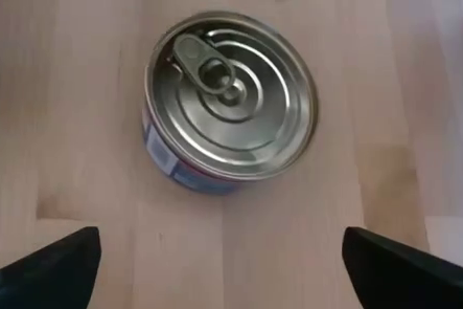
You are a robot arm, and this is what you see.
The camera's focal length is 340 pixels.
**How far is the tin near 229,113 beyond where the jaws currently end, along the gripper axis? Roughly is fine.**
About 0.06 m.

